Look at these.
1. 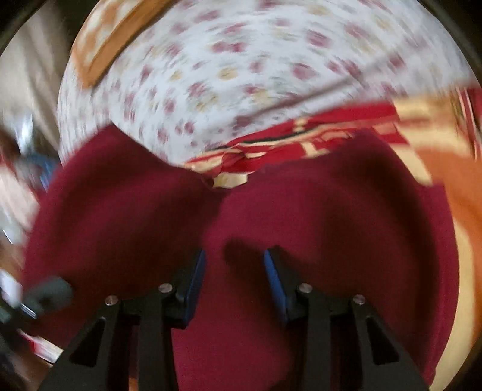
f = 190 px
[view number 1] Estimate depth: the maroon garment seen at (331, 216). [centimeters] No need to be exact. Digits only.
11
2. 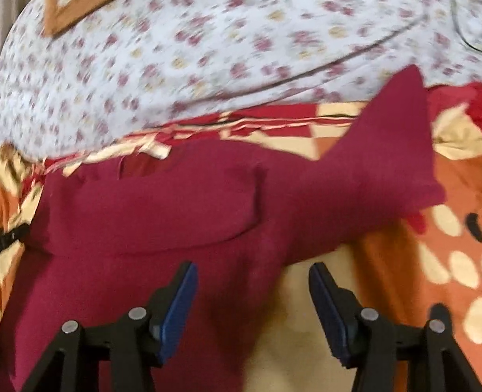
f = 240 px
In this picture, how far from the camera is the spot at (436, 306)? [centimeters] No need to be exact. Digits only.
11
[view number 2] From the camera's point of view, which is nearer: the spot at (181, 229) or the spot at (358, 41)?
spot at (181, 229)
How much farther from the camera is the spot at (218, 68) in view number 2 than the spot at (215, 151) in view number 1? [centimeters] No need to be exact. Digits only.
5
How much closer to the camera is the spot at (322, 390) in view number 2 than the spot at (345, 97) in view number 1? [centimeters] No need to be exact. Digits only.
7
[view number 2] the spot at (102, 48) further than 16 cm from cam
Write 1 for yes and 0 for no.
1
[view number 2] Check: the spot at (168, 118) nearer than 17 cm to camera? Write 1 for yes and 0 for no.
0
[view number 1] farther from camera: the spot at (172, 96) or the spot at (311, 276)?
spot at (172, 96)
